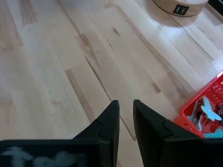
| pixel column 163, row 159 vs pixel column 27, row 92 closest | Pixel column 163, row 159. |
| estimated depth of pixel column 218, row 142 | 3.5 cm. |
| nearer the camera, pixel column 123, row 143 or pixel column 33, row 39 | Pixel column 123, row 143. |
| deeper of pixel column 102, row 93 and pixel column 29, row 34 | Pixel column 29, row 34. |
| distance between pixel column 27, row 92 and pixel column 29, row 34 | 11.7 cm. |
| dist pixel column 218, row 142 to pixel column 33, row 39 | 31.6 cm. |
